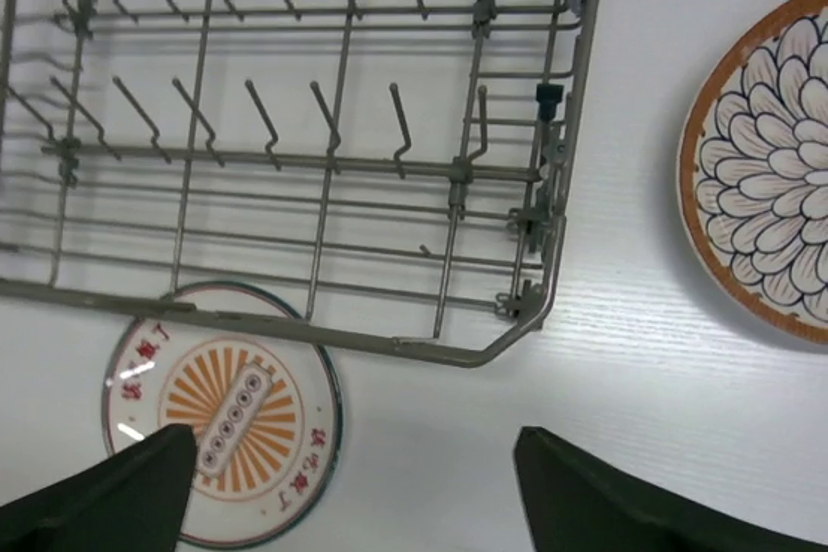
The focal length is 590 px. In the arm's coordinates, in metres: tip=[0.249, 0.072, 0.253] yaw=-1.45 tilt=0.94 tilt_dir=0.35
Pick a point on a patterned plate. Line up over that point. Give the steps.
Patterned plate: pixel (754, 156)
Going straight down, the gripper lands at: (466, 409)
Gap right in the image ≈ 0.174 m
Gap up in the image ≈ 0.151 m
Image right, in the arm's axes = (cos(yaw), sin(yaw)) = (cos(-1.45), sin(-1.45)) = (0.121, -0.993)
Image up, in the arm's axes = (-sin(yaw), cos(yaw)) = (0.993, 0.121)
Move = gap right × image right + gap up × image up = 0.174 × (0.121, -0.993) + 0.151 × (0.993, 0.121) = (0.171, -0.155) m
Goal = tip + move = (0.249, 0.072) + (0.171, -0.155) = (0.420, -0.083) m
Length of the move = √(0.171² + (-0.155)²) = 0.231 m
Lined up already (within 0.02 m)? 0.231 ≥ 0.02, so no
